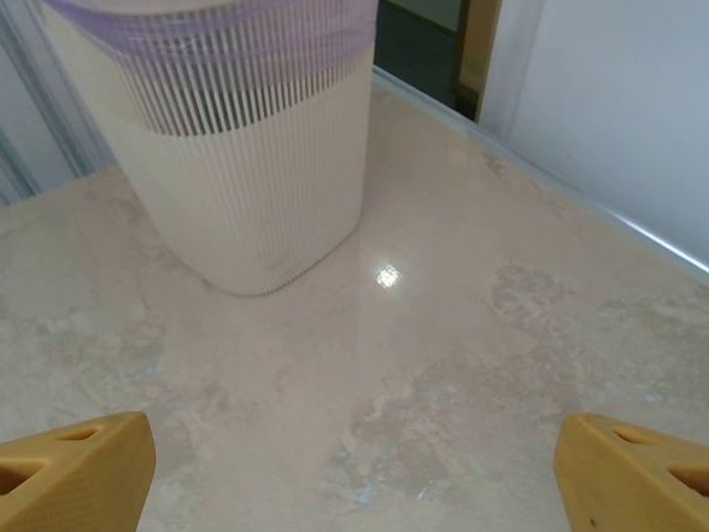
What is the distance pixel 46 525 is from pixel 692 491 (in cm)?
8.7

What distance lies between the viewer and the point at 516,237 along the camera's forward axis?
0.533 meters

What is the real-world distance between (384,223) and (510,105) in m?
0.318

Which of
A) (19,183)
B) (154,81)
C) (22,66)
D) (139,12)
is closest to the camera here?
(139,12)

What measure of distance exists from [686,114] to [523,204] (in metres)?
0.192

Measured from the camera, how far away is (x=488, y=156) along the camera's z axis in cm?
63.2

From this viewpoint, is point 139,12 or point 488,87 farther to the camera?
point 488,87

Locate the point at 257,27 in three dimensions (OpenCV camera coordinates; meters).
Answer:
(-0.058, -0.143, 0.281)

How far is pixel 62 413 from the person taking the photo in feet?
1.326

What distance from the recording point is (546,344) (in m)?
0.440

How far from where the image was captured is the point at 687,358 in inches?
16.79

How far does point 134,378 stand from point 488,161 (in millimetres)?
489

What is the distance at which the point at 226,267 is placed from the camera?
17.11 inches

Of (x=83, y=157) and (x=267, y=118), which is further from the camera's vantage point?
(x=83, y=157)

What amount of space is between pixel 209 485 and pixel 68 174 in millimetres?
528

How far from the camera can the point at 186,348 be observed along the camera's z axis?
0.444 metres

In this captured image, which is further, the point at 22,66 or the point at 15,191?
the point at 15,191

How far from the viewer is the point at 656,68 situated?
520 mm

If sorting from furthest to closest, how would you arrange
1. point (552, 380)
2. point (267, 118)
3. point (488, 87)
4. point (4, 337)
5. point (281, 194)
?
point (488, 87), point (4, 337), point (552, 380), point (281, 194), point (267, 118)

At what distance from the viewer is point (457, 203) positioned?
57.2 centimetres

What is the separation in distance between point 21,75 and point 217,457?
20.75 inches

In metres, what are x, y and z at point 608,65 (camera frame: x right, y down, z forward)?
(0.303, -0.239, 0.563)

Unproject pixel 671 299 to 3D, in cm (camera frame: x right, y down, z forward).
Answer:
(31.4, 3.3, 47.0)
